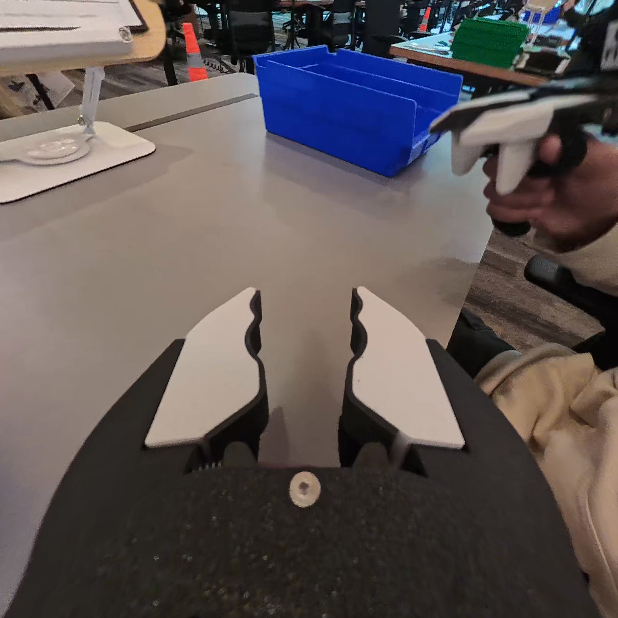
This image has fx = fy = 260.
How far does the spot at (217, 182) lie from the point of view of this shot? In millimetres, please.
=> Approximately 366 mm
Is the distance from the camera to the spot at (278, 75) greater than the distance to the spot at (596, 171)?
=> Yes
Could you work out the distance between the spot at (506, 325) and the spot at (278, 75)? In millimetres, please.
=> Approximately 1308 mm
